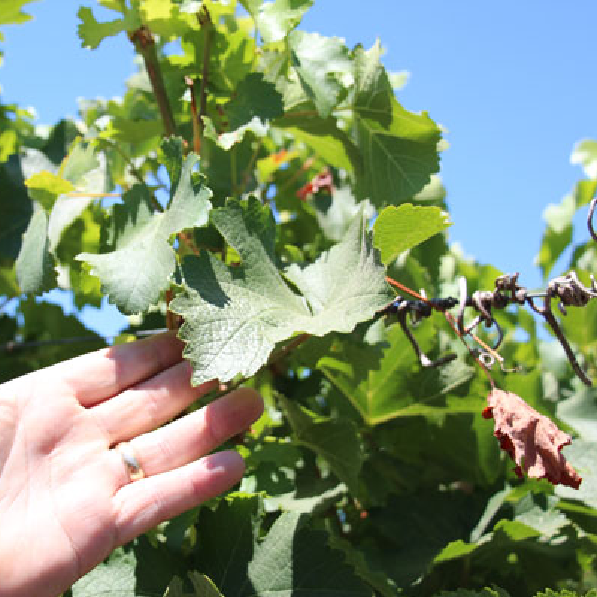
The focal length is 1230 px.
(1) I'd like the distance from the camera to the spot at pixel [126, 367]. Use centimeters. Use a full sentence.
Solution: Relative to the camera, the spot at pixel [126, 367] sits at a depth of 64.8cm.
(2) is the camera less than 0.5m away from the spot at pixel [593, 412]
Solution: no
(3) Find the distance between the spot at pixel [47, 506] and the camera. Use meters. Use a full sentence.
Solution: Seen from the camera, the spot at pixel [47, 506] lies at a depth of 0.619m.
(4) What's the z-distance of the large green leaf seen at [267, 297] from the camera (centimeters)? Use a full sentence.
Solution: Measured from the camera, the large green leaf seen at [267, 297] is 60.0cm away.
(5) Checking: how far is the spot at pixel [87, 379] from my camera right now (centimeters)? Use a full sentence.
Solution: The depth of the spot at pixel [87, 379] is 65.1cm.
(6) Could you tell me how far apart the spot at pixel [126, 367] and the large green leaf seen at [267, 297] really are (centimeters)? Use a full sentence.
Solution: The spot at pixel [126, 367] and the large green leaf seen at [267, 297] sit about 9.4cm from each other.
